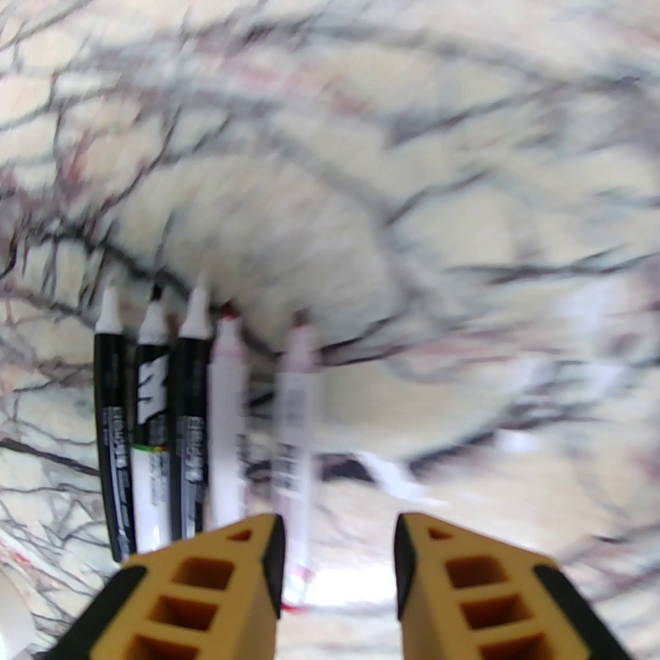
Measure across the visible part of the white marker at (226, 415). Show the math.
True size ≈ 1.4 cm
Edges: (208, 415), (245, 416)
Size in the image = √((245 - 208)² + (416 - 415)²) = 37 px
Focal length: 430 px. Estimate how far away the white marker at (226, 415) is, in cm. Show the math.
Depth = focal length · true size / size in the image = 430 · 1.4 / 37 = 16.3 cm
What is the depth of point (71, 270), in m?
0.18
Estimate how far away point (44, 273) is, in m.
0.18
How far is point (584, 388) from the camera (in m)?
0.17
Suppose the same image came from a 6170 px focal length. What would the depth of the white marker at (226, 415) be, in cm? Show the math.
Depth = focal length · true size / size in the image = 6170 · 1.4 / 37 = 233.5 cm
